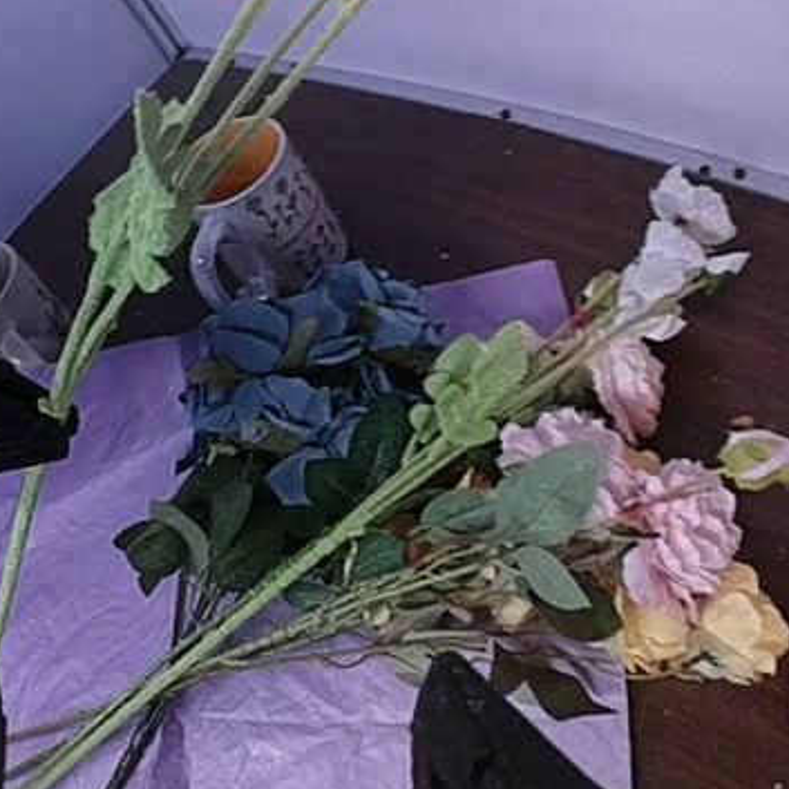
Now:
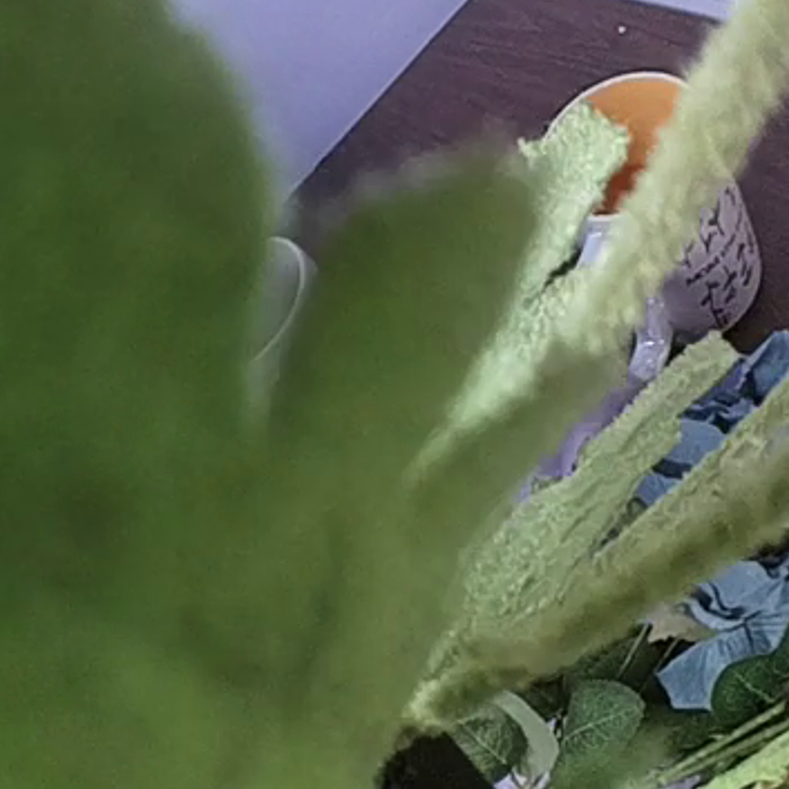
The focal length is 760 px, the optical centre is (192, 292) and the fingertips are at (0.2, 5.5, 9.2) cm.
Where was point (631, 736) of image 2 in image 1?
[250, 519]
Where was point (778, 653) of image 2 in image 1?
[349, 460]
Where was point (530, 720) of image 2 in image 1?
[186, 525]
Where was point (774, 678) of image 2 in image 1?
[352, 480]
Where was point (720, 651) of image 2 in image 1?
[304, 457]
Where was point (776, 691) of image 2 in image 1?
[358, 491]
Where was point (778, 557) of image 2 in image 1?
[327, 385]
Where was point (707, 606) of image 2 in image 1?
[278, 415]
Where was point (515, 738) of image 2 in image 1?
[178, 541]
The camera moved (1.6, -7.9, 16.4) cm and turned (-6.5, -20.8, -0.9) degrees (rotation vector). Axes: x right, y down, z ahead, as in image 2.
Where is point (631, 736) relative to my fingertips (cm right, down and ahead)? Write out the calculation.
In image 1: (250, 519)
Lens distortion: too large to triangulate
Depth ≈ 19.9 cm
Right of the camera ≈ 15.1 cm
Down from the camera ≈ 15.2 cm
Offset = (right, down, depth) − fingertips = (15.1, 15.2, 19.9) − (0.2, 5.5, 9.2) = (14.9, 9.7, 10.7) cm
Would the fingertips close on that exact spot? no
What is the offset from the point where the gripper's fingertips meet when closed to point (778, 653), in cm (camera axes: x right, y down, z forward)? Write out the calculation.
In image 1: (349, 460)
Lens distortion: too large to triangulate
Depth ≈ 19.3 cm
Right of the camera ≈ 21.0 cm
Down from the camera ≈ 12.9 cm
Offset = (right, down, depth) − fingertips = (21.0, 12.9, 19.3) − (0.2, 5.5, 9.2) = (20.8, 7.4, 10.1) cm
Would the fingertips close on that exact spot? no
